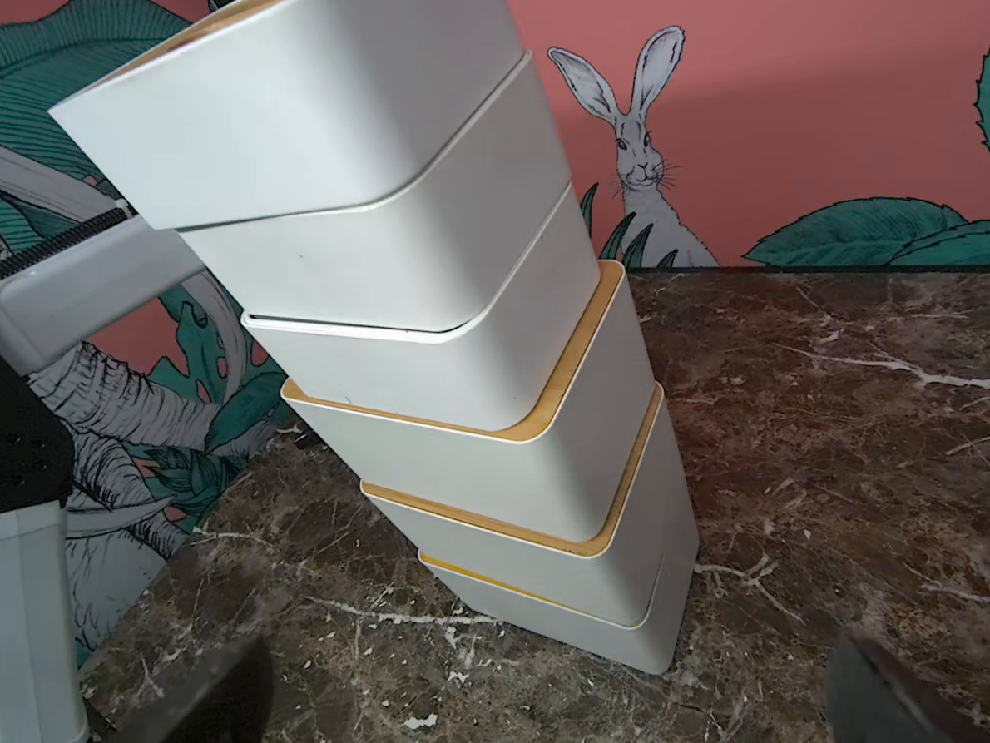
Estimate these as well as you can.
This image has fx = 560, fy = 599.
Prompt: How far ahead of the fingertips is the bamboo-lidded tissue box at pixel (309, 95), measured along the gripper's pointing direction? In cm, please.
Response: Close to 12.4cm.

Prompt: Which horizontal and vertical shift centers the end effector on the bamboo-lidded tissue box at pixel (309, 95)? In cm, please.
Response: 7.4cm to the left and 7.6cm up should do it.

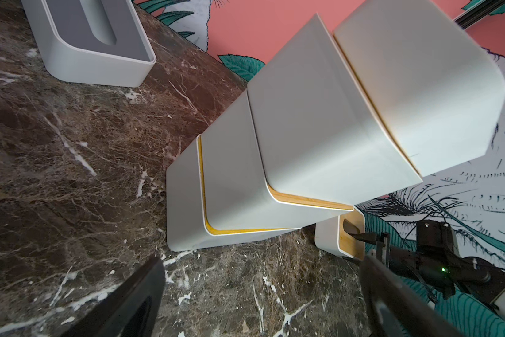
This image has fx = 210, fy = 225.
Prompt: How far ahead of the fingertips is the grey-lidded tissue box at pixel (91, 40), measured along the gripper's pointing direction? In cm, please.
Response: Close to 23.7cm.

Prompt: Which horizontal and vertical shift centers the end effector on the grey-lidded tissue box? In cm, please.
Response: 21.8cm to the left and 8.5cm up should do it.

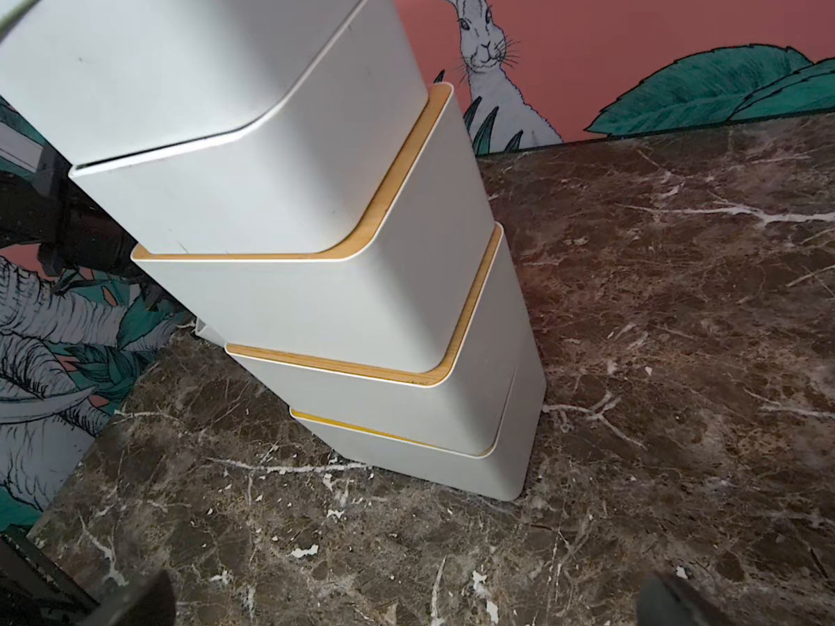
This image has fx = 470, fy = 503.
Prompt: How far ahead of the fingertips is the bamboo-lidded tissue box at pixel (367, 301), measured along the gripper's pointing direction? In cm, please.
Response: Close to 15.0cm.

